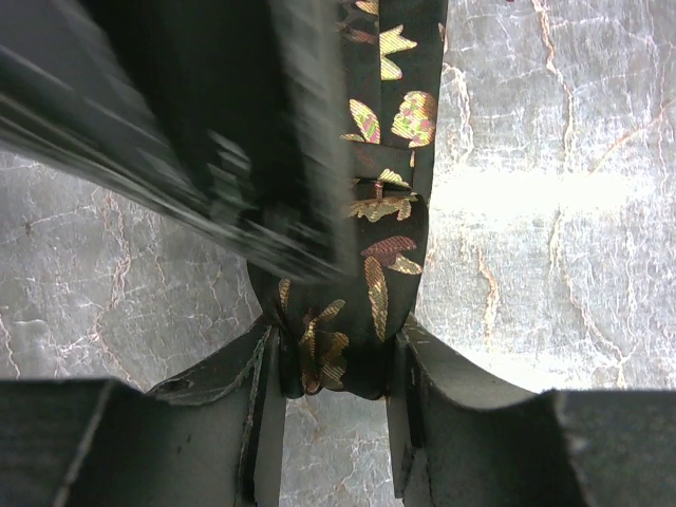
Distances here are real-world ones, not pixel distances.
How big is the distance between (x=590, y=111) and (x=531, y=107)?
2.3 centimetres

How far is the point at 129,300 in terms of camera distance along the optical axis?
0.560 ft

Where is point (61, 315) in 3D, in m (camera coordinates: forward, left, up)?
(0.172, 0.119, -0.025)

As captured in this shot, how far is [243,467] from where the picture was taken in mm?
72

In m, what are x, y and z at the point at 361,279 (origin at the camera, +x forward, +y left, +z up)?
(0.107, -0.005, -0.006)

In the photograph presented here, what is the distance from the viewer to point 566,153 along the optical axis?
0.161 metres

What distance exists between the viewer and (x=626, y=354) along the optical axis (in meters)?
0.160

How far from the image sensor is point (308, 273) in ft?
0.276

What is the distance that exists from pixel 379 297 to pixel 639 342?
0.396 feet

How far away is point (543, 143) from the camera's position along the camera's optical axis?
0.531 ft

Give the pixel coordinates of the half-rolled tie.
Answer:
(393, 117)

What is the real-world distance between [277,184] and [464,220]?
0.113 metres

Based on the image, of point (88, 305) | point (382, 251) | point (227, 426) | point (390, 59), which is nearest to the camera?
point (227, 426)

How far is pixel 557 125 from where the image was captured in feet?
0.530

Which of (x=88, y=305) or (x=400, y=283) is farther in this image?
(x=88, y=305)

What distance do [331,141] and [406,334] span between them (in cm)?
6.2

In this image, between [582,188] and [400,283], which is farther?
[582,188]

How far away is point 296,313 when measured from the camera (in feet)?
0.360
